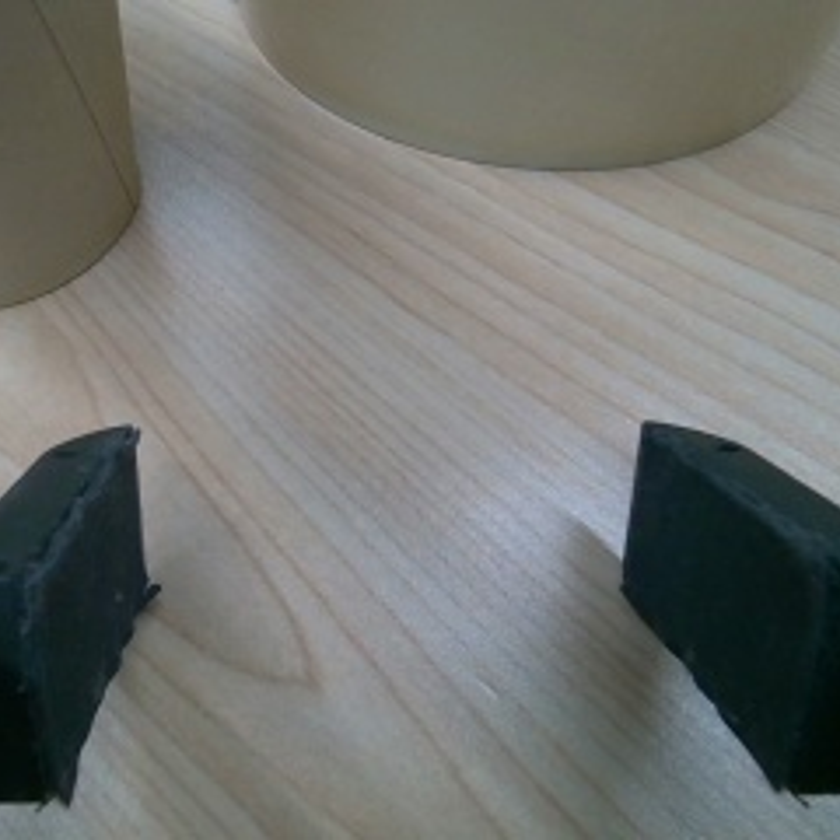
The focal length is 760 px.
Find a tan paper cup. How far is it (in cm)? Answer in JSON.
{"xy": [519, 82], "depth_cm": 13.0}
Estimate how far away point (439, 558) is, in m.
0.107
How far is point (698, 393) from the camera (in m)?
0.120
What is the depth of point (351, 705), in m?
0.097
